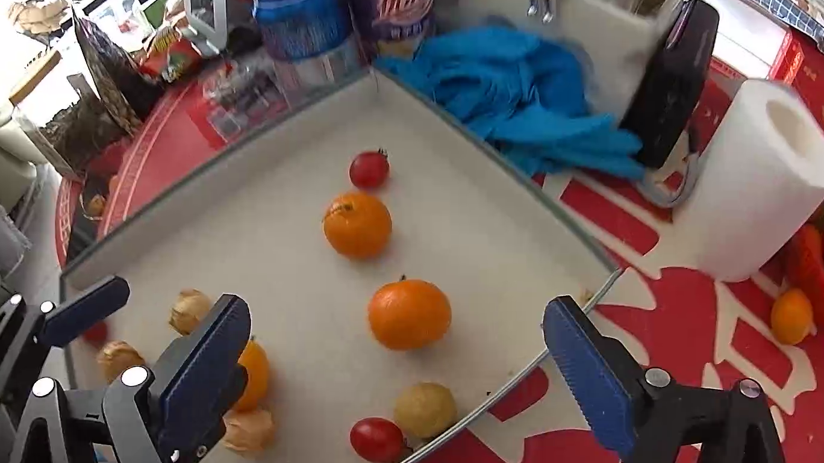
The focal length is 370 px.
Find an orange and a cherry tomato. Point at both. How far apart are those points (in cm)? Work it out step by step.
Orange: pixel (409, 314), depth ≈ 14.7 cm
Cherry tomato: pixel (376, 440), depth ≈ 13.2 cm
Offset across the image ≈ 5.6 cm
Depth offset = 14.7 − 13.2 = 1.5 cm
Straight-line distance = √(offset across the image² + depth offset²) = √(5.6² + 1.5²) = 5.8 cm
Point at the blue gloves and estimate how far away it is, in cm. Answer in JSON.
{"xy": [512, 94], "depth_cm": 22.3}
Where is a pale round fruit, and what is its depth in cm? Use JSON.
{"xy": [425, 410], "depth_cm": 13.4}
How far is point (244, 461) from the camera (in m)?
0.141
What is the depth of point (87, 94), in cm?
40.4
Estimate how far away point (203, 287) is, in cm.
20.3
